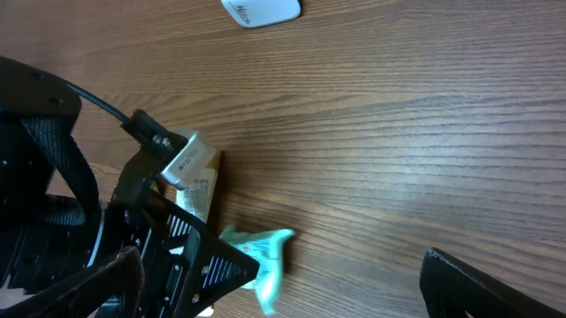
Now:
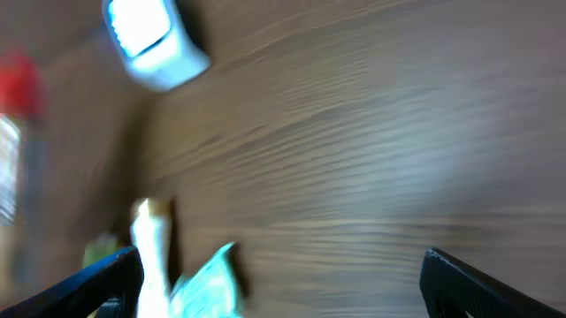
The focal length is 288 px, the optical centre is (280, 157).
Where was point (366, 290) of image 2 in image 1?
hidden
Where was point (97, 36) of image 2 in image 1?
out of view
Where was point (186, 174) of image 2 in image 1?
[246, 128]
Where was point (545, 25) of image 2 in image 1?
out of view
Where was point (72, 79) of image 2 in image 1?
out of view
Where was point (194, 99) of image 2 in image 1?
[275, 47]
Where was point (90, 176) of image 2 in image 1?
[132, 103]
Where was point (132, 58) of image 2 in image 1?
out of view
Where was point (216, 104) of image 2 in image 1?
[301, 59]
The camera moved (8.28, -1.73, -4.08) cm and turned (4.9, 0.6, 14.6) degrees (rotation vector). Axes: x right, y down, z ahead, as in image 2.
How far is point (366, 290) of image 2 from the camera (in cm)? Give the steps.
Match in image 1: hidden, so can't triangulate
Depth ~ 28.4 cm
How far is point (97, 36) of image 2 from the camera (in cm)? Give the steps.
Match in image 1: out of view, so can't triangulate
Depth ~ 53.4 cm
